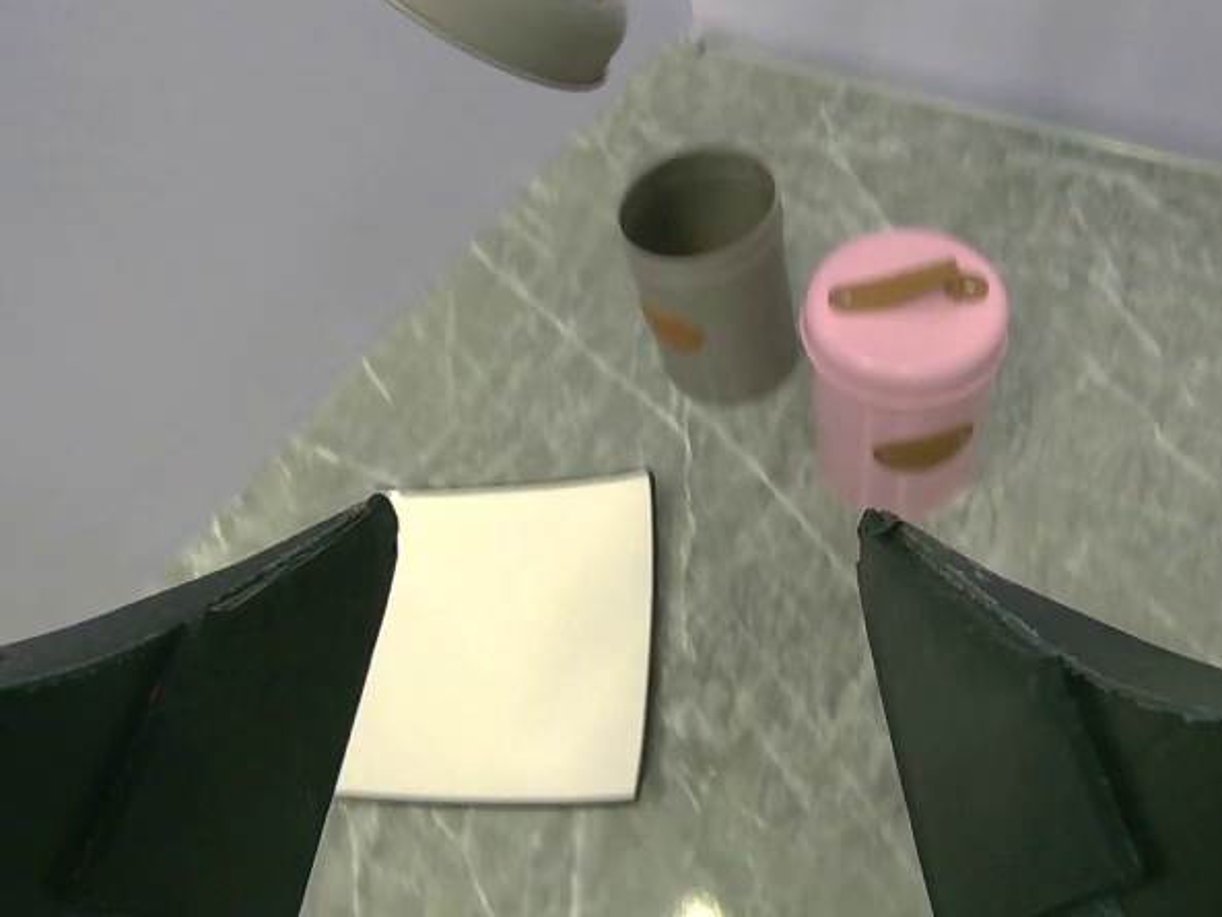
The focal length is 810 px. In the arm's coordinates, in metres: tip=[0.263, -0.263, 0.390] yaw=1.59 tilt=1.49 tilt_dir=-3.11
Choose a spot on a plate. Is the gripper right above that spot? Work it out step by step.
Plate: pixel (518, 639)
Where the gripper would land: (783, 836)
Offset right in the image ≈ -0.163 m
Offset up in the image ≈ 0.118 m
Image right, in the arm's axes = (cos(yaw), sin(yaw)) = (cos(1.59), sin(1.59)) = (-0.019, 1.000)
Image up, in the arm's axes = (-sin(yaw), cos(yaw)) = (-1.000, -0.019)
Move = offset right * image right + offset up * image up = -0.163 * (-0.019, 1.000) + 0.118 * (-1.000, -0.019) = (-0.115, -0.165) m
Goal = tip + move = (0.263, -0.263) + (-0.115, -0.165) = (0.148, -0.428) m
Length of the move = sqrt((-0.115)^2 + (-0.165)^2) = 0.201 m
Lined up (within 0.02 m)? 0.201 >= 0.02, so no
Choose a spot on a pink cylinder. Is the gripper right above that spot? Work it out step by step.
Pink cylinder: pixel (905, 361)
Where the gripper would land: (783, 836)
Offset right in the image ≈ 0.089 m
Offset up in the image ≈ 0.190 m
Image right, in the arm's axes = (cos(yaw), sin(yaw)) = (cos(1.59), sin(1.59)) = (-0.019, 1.000)
Image up, in the arm's axes = (-sin(yaw), cos(yaw)) = (-1.000, -0.019)
Move = offset right * image right + offset up * image up = 0.089 * (-0.019, 1.000) + 0.190 * (-1.000, -0.019) = (-0.192, 0.085) m
Goal = tip + move = (0.263, -0.263) + (-0.192, 0.085) = (0.071, -0.178) m
Length of the move = sqrt((-0.192)^2 + 0.085^2) = 0.210 m
Lined up (within 0.02 m)? 0.210 >= 0.02, so no
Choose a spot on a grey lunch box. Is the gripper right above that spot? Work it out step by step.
Grey lunch box: pixel (705, 275)
Where the gripper would land: (783, 836)
Offset right in the image ≈ -0.014 m
Offset up in the image ≈ 0.286 m
Image right, in the arm's axes = (cos(yaw), sin(yaw)) = (cos(1.59), sin(1.59)) = (-0.019, 1.000)
Image up, in the arm's axes = (-sin(yaw), cos(yaw)) = (-1.000, -0.019)
Move = offset right * image right + offset up * image up = -0.014 * (-0.019, 1.000) + 0.286 * (-1.000, -0.019) = (-0.286, -0.019) m
Goal = tip + move = (0.263, -0.263) + (-0.286, -0.019) = (-0.023, -0.282) m
Length of the move = sqrt((-0.286)^2 + (-0.019)^2) = 0.287 m
Lined up (within 0.02 m)? 0.287 >= 0.02, so no
